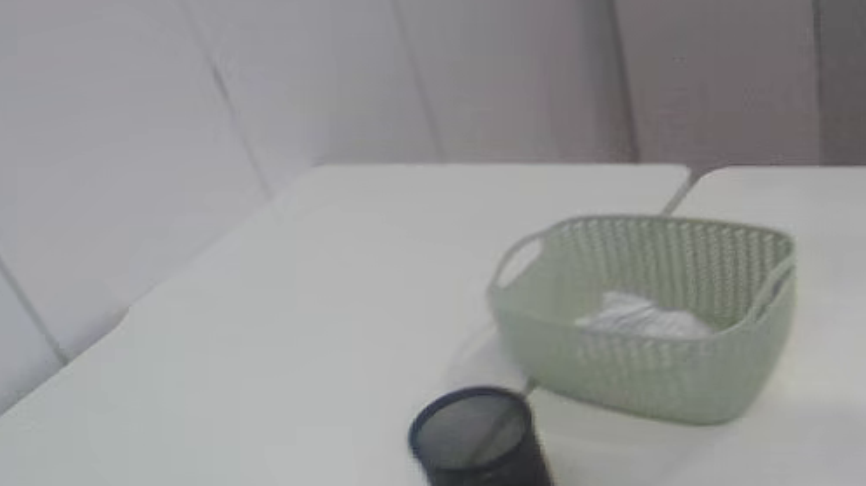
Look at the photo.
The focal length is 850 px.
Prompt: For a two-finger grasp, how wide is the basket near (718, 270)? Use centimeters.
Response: About 21.8 centimeters.

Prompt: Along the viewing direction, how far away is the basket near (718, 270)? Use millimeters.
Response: I'd estimate 689 millimeters.

